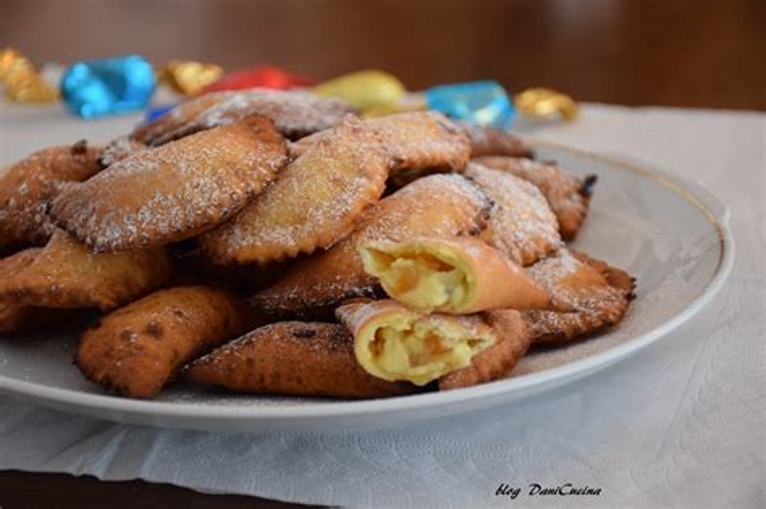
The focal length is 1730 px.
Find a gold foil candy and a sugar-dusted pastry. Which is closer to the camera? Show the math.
Gold foil candy: at (364, 89), depth: about 92.6 cm
Sugar-dusted pastry: at (173, 188), depth: about 62.8 cm
Compare the depths: 62.8 < 92.6
Closer to the camera: sugar-dusted pastry
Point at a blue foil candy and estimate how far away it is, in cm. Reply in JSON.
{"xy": [107, 86], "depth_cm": 95.0}
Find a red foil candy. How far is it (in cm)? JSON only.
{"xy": [259, 79], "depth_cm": 94.7}
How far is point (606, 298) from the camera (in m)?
0.650
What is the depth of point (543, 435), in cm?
61.7
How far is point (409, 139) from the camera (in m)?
0.670
